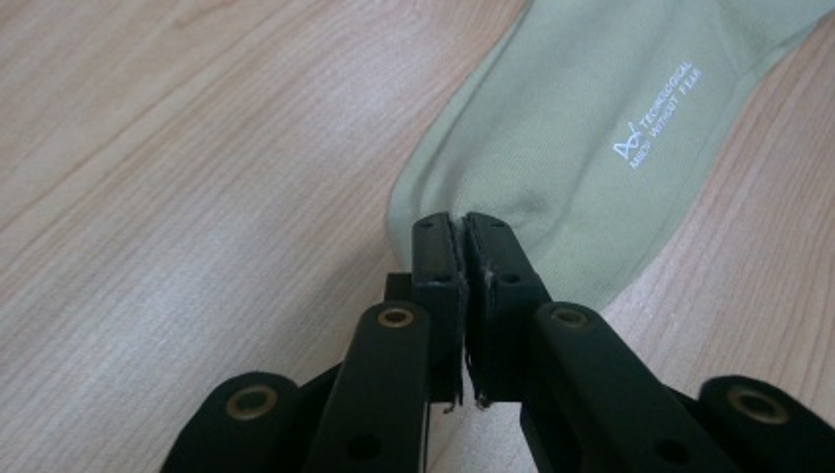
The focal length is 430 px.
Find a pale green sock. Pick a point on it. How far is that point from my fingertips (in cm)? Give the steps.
Where the fingertips would meet: at (454, 265), depth ≈ 11.4 cm
Pale green sock: at (572, 140), depth ≈ 12.6 cm
Ahead = object depth − fingertip depth = 12.6 − 11.4 = 1.2 cm
Right of the fingertips ≈ 3.6 cm
Down from the fingertips ≈ -3.6 cm
Total distance = √(ahead² + right² + down²) = √(1.2² + 3.6² + (-3.6)²) = 5.2 cm
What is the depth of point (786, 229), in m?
0.134
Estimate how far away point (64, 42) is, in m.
0.128
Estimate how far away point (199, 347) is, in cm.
11.2
